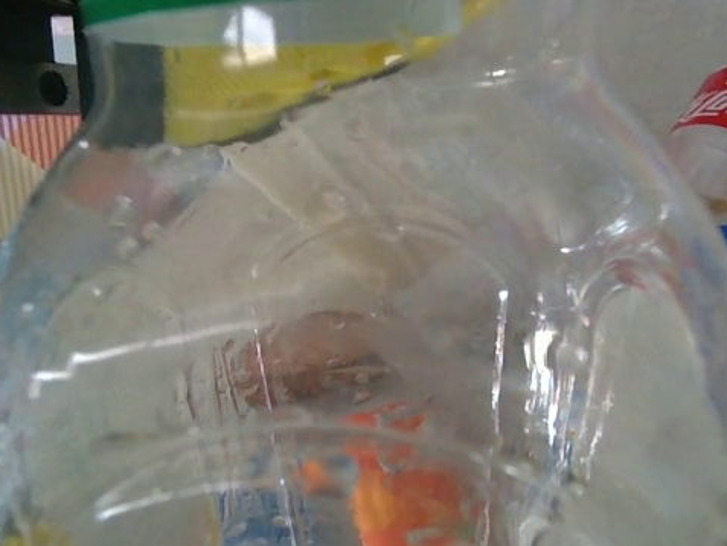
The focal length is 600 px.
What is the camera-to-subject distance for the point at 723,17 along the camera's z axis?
0.442m

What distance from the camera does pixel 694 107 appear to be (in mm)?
337

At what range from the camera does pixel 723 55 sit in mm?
421

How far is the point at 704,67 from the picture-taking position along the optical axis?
16.65 inches

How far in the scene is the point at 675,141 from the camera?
1.127 ft

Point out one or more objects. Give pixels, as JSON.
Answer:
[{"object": "clear bottle", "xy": [371, 386]}]

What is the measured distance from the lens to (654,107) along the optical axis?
0.425m
